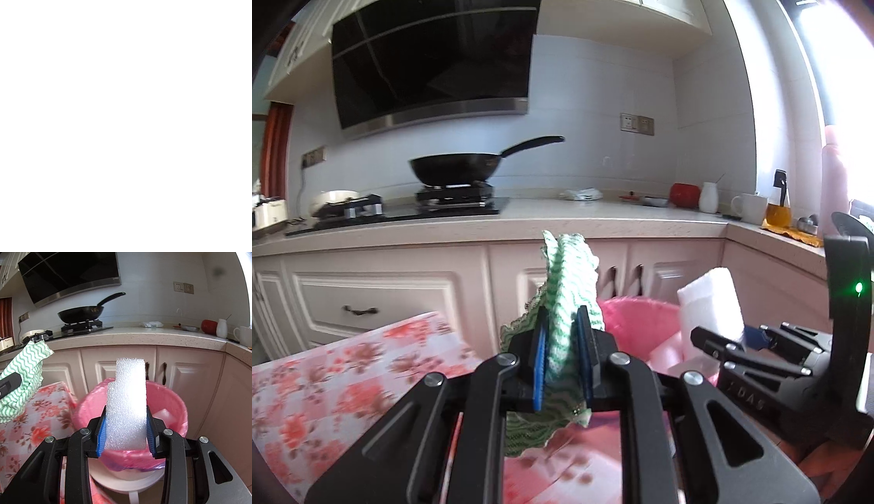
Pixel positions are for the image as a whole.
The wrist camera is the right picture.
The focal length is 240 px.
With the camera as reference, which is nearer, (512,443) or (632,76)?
(512,443)

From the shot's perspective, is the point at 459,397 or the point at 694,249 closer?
the point at 459,397

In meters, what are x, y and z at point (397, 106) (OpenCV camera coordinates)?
(-0.657, -0.596, 0.648)

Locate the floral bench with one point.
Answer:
[330,372]

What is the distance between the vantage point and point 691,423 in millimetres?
46

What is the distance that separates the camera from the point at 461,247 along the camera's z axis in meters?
0.44

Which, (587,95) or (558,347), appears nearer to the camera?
(558,347)

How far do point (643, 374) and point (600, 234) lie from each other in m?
0.39

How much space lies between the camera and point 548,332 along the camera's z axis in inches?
3.83

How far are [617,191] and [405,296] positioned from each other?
2.962ft

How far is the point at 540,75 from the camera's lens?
2.688ft

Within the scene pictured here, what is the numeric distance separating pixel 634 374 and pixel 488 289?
448mm

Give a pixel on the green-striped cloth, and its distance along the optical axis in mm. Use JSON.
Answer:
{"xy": [570, 286], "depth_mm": 112}

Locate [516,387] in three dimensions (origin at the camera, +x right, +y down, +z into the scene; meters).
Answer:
(-0.015, 0.044, 0.070)

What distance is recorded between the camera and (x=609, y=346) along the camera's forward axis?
0.09 m

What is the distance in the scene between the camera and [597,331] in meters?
0.09

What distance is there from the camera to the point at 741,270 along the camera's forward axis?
473mm

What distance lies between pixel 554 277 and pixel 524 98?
89.0 centimetres

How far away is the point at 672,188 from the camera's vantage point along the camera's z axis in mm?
848
